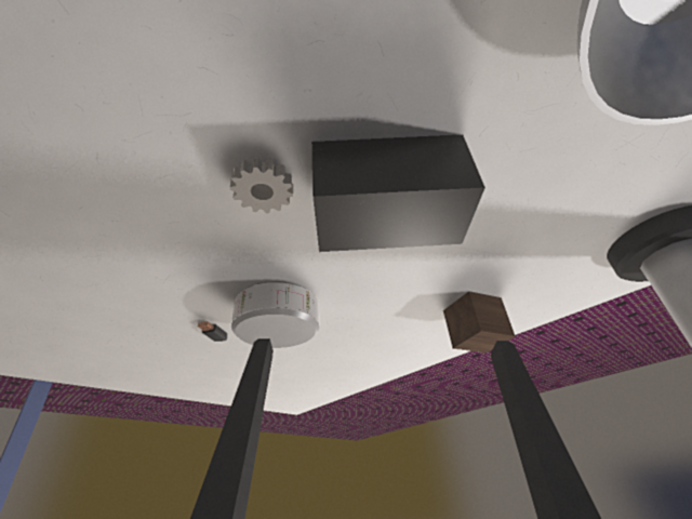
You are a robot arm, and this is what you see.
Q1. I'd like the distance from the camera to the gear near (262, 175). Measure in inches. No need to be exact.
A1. The depth is 9 in.

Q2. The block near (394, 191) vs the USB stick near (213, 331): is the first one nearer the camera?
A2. yes

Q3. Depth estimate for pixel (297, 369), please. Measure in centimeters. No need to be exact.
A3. About 54 cm from the camera.

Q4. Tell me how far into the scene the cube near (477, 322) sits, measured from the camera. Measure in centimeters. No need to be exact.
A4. Approximately 36 cm.

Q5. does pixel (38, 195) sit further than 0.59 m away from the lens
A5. no

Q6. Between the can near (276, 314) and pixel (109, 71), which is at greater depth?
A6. The can near (276, 314), I'd say.

